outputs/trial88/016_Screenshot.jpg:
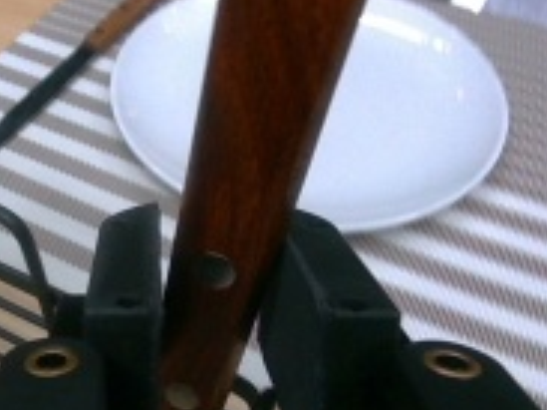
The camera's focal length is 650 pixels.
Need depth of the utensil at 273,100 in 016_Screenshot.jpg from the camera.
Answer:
7.4 cm
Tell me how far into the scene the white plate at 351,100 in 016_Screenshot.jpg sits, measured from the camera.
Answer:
36.9 cm
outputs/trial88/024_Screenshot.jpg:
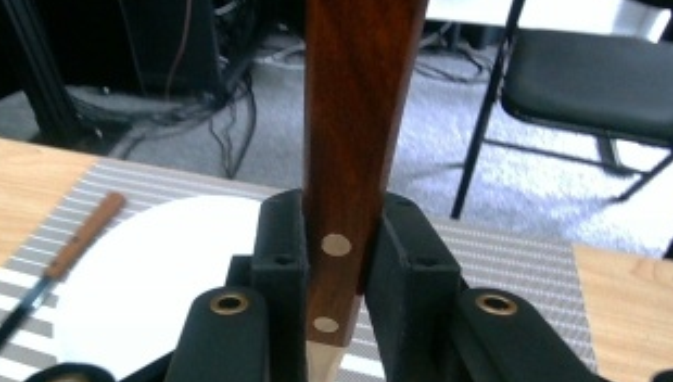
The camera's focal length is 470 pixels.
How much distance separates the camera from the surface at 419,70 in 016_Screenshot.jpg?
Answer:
38.8 cm
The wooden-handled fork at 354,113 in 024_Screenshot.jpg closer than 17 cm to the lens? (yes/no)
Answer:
yes
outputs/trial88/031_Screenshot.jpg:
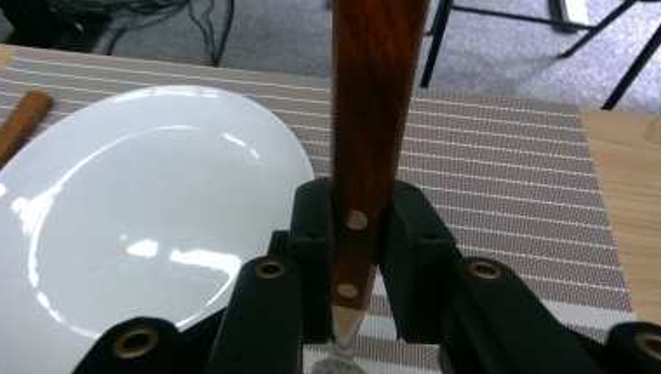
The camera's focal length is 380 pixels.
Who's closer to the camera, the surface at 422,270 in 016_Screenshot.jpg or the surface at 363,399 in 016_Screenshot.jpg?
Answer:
the surface at 363,399 in 016_Screenshot.jpg
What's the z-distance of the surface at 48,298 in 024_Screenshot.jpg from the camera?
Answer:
34.1 cm
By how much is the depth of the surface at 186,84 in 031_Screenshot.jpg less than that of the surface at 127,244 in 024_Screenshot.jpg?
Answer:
7.6 cm
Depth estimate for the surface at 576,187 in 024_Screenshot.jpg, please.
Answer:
143.0 cm
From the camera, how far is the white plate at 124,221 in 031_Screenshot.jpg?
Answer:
22.8 cm
